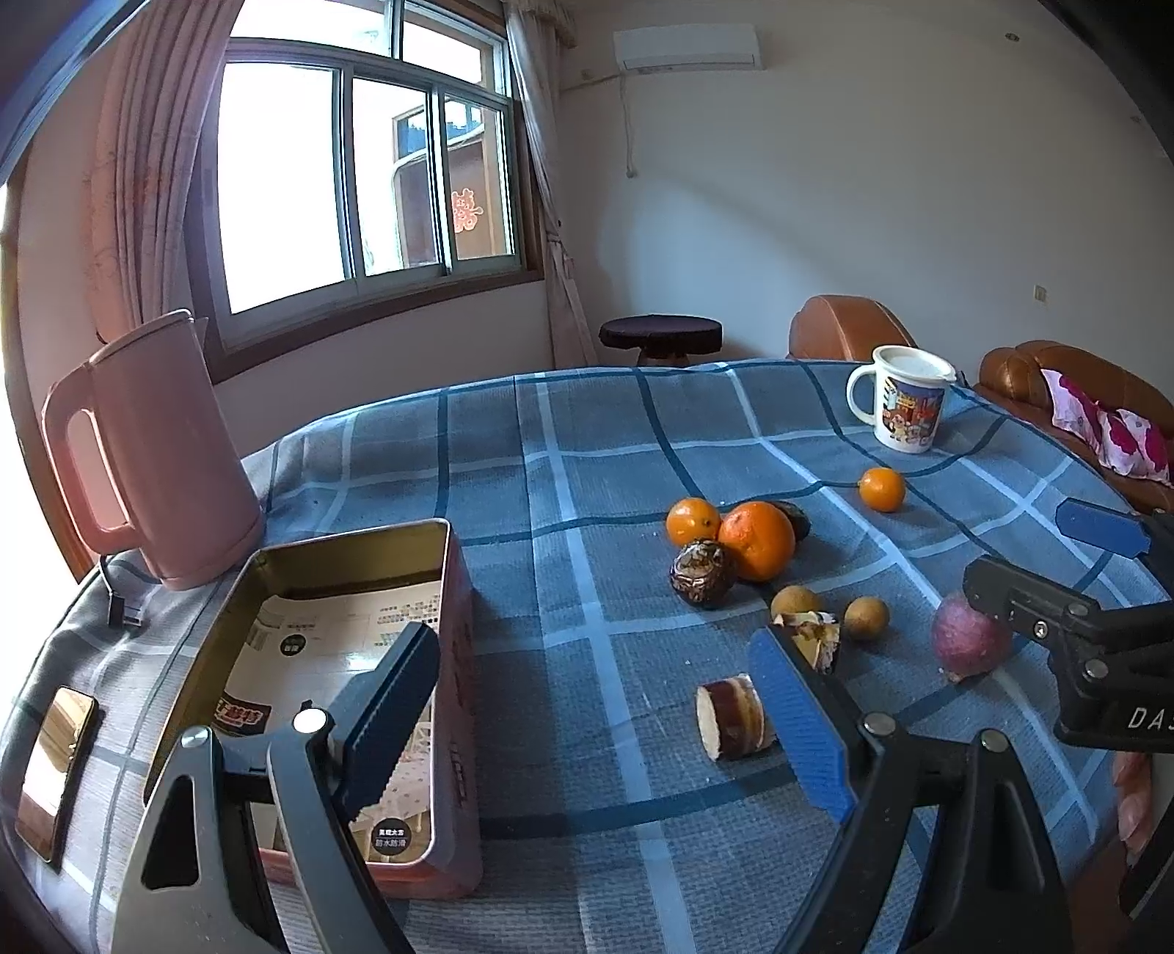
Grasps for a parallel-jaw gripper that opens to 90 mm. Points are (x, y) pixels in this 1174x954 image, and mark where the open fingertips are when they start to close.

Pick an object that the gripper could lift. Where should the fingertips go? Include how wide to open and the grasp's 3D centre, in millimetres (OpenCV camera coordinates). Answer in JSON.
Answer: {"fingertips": [[825, 616], [900, 638]], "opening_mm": 48, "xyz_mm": [150, 67, 210]}

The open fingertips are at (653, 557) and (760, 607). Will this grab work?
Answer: Yes

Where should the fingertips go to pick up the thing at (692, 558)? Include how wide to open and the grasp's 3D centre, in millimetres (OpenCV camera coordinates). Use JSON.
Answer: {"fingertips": [[643, 561], [764, 607]], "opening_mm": 79, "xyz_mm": [63, 45, 252]}

